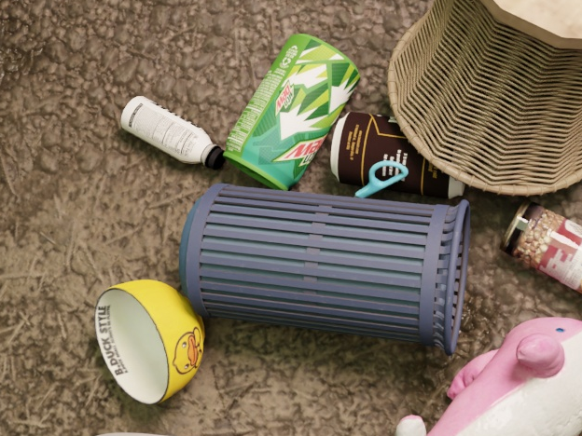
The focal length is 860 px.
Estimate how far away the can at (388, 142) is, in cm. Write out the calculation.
Edges: (330, 167), (465, 185)
Real size ≈ 13.3 cm
Size in the image = √((465 - 330)² + (185 - 167)²) = 136 px
Depth = focal length · real size / size in the image = 860 · 13.3 / 136 = 84.1 cm
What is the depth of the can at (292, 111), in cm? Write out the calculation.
Edges: (332, 46), (252, 176)
Real size ≈ 15.4 cm
Size in the image = √((332 - 252)² + (176 - 46)²) = 153 px
Depth = focal length · real size / size in the image = 860 · 15.4 / 153 = 86.6 cm
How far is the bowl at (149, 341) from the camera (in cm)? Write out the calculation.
Edges: (149, 279), (149, 404)
Real size ≈ 12.0 cm
Size in the image = 404 - 279 = 125 px
Depth = focal length · real size / size in the image = 860 · 12.0 / 125 = 82.6 cm
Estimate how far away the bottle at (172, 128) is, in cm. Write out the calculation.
Edges: (123, 108), (223, 164)
Real size ≈ 11.9 cm
Size in the image = √((223 - 123)² + (164 - 108)²) = 115 px
Depth = focal length · real size / size in the image = 860 · 11.9 / 115 = 89.0 cm
